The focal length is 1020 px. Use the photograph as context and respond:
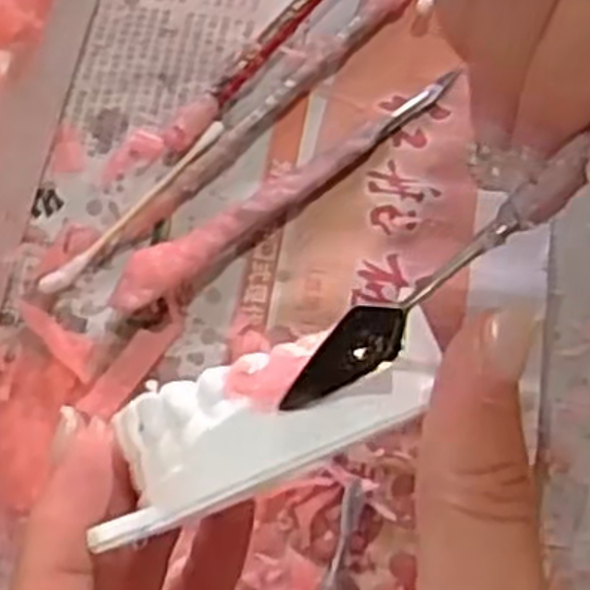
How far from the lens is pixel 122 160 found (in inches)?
12.83

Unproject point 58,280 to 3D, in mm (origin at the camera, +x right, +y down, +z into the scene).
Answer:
(-71, -4, 305)

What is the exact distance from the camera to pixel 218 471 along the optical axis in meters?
0.174

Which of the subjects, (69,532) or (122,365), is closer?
(69,532)

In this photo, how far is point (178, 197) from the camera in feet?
1.039

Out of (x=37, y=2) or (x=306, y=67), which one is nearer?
(x=37, y=2)

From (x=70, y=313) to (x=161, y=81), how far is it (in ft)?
0.289

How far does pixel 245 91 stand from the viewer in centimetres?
33.6

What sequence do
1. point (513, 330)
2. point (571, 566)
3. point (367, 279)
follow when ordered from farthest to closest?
point (367, 279)
point (571, 566)
point (513, 330)

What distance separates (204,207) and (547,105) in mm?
171

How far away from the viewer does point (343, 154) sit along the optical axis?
31.9cm

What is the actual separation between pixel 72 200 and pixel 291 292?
7.8cm

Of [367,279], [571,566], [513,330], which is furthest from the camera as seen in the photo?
[367,279]

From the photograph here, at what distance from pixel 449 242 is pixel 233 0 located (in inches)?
4.62

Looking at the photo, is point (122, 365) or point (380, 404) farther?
point (122, 365)

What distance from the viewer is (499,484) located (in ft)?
0.547

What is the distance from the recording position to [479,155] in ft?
0.605

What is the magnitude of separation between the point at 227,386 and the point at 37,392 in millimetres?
132

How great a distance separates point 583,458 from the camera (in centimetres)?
29.0

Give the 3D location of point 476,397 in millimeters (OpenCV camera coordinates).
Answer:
(29, 16, 165)

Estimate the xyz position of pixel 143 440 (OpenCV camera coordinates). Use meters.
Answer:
(-0.027, 0.026, 0.183)

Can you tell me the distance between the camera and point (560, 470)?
0.948ft

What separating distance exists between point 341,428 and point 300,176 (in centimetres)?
15.5
